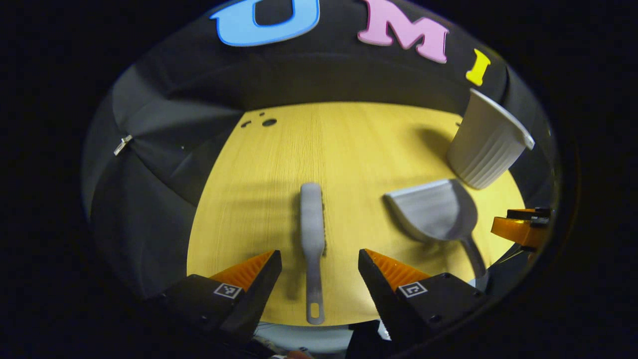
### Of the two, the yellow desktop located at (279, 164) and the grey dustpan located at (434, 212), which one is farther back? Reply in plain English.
Of the yellow desktop located at (279, 164) and the grey dustpan located at (434, 212), the more distant from the viewpoint is the yellow desktop.

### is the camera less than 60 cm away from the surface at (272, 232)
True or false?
True

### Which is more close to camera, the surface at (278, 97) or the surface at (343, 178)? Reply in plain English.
The surface at (278, 97) and the surface at (343, 178) differ in depth, and the closer of them is the surface at (343, 178).

